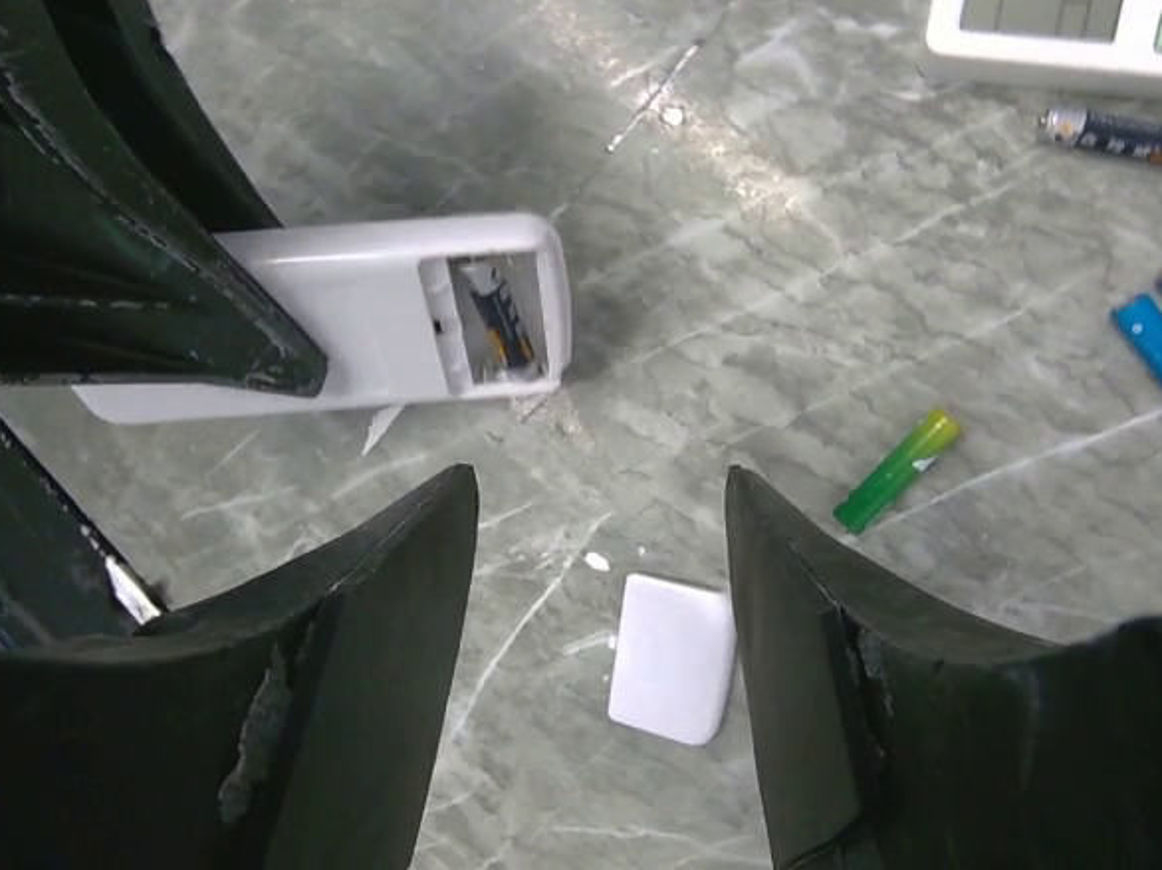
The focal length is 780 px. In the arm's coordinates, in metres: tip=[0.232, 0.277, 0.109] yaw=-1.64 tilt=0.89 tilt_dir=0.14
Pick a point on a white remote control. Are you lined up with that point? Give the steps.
White remote control: at (1044, 6)
Spot straight below the gripper: (689, 445)
Error right in the picture ≈ 0.096 m
Error up in the picture ≈ 0.117 m
Picture right, in the arm's axes = (cos(yaw), sin(yaw)) = (cos(-1.64), sin(-1.64)) = (-0.069, -0.998)
Picture up, in the arm's axes = (-sin(yaw), cos(yaw)) = (0.998, -0.069)
Move = error right · picture right + error up · picture up = 0.096 · (-0.069, -0.998) + 0.117 · (0.998, -0.069) = (0.110, -0.104) m
Target = tip + move = (0.232, 0.277) + (0.110, -0.104) = (0.342, 0.173) m
Length of the move = √(0.110² + (-0.104)²) = 0.151 m
Lined up (within 0.02 m)? 0.151 ≥ 0.02, so no
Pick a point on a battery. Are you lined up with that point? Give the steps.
Battery: at (488, 290)
Spot straight below the gripper: (689, 445)
Error right in the picture ≈ -0.039 m
Error up in the picture ≈ 0.042 m
Picture right, in the arm's axes = (cos(yaw), sin(yaw)) = (cos(-1.64), sin(-1.64)) = (-0.069, -0.998)
Picture up, in the arm's axes = (-sin(yaw), cos(yaw)) = (0.998, -0.069)
Move = error right · picture right + error up · picture up = -0.039 · (-0.069, -0.998) + 0.042 · (0.998, -0.069) = (0.045, 0.036) m
Target = tip + move = (0.232, 0.277) + (0.045, 0.036) = (0.277, 0.313) m
Length of the move = √(0.045² + 0.036²) = 0.058 m
Lined up (within 0.02 m)? 0.058 ≥ 0.02, so no
